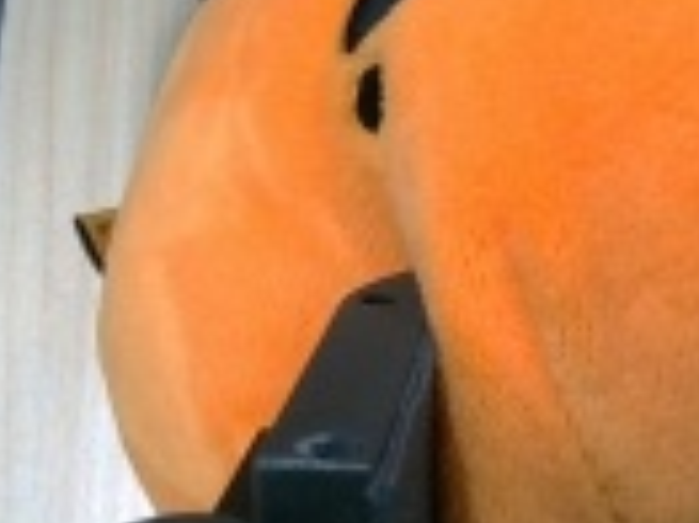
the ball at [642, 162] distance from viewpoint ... 8.0 centimeters.
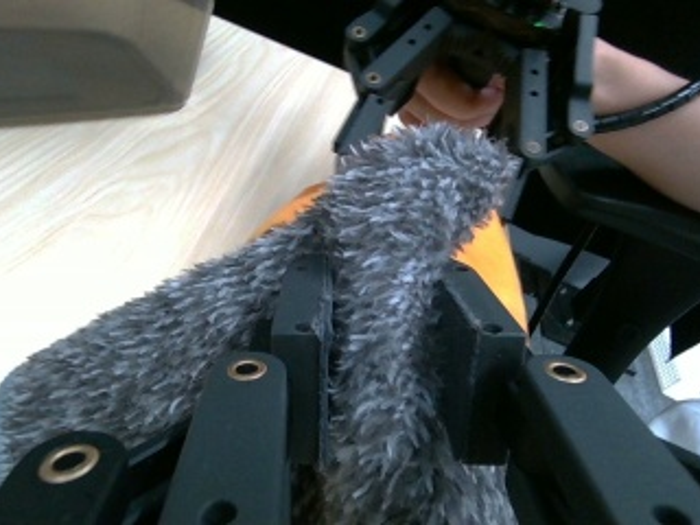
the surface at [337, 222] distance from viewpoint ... 11.5 centimeters.
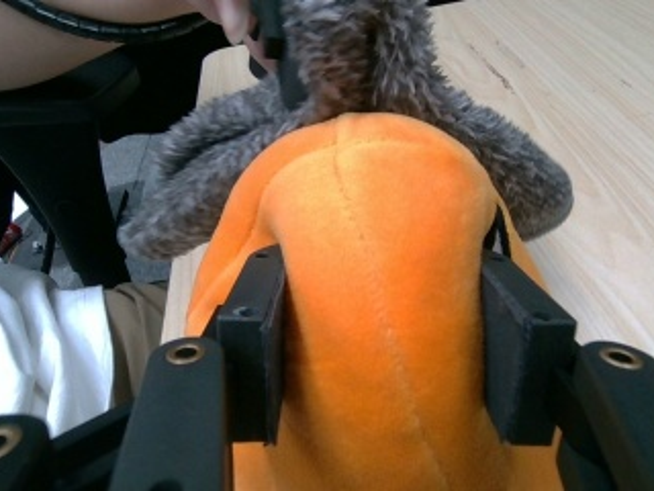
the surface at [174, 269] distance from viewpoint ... 26.9 centimeters.
